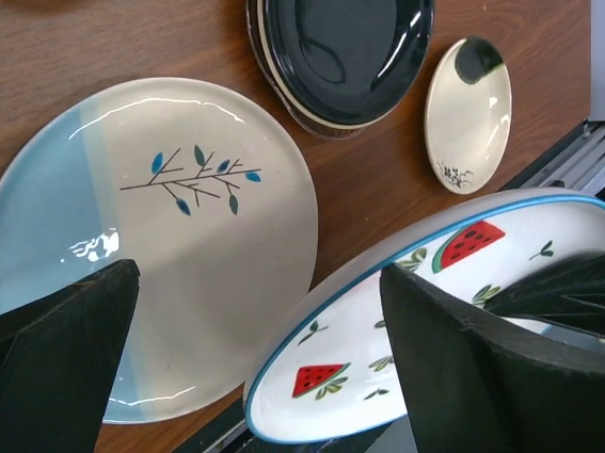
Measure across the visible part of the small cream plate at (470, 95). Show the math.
Real span ≈ 15.0 cm
Opposite edges: (462, 193), (474, 37)
Apparent span = √((474 − 462)² + (193 − 37)²) = 156 px
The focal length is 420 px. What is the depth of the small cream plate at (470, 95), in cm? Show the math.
Distance = focal length × real span / apparent span = 420 × 15.0 / 156 = 40.4 cm
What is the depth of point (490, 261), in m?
0.196
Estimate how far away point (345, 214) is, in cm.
34.3
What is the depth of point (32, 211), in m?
0.202
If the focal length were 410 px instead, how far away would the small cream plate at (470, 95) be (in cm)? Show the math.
Distance = focal length × real span / apparent span = 410 × 15.0 / 156 = 39.4 cm
